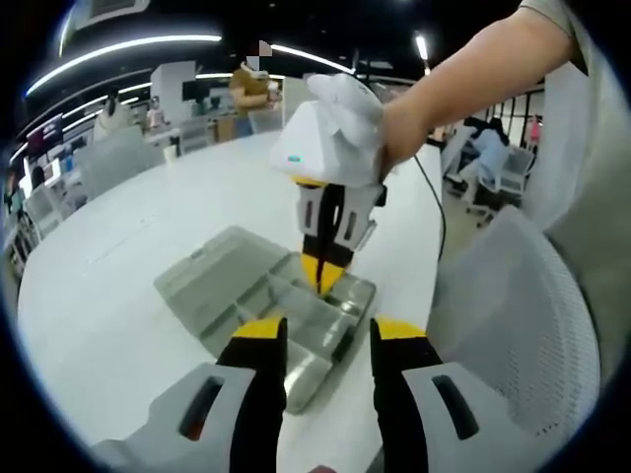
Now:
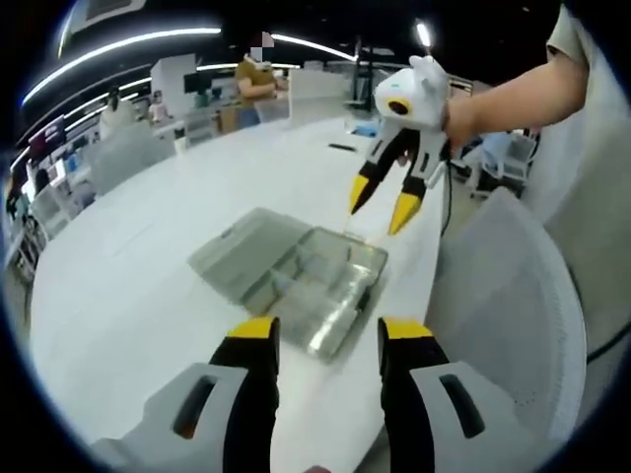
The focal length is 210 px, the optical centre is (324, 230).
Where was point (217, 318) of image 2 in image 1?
[182, 349]
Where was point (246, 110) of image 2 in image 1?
[242, 120]
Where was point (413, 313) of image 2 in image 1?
hidden
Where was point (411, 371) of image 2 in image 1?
on the gripper
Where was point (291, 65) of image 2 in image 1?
[286, 76]
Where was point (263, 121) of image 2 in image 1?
[256, 132]
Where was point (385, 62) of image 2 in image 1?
[382, 76]
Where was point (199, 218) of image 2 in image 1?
[176, 233]
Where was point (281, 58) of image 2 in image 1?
[279, 69]
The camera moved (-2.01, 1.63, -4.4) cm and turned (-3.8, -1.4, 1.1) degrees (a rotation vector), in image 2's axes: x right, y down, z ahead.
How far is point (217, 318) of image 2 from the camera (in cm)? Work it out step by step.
In image 1: (182, 349)
Lens distortion: too large to triangulate
Depth by eye: about 23.1 cm
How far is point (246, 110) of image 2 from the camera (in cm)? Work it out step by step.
In image 1: (242, 120)
Lens distortion: too large to triangulate
Depth by eye: about 134.7 cm
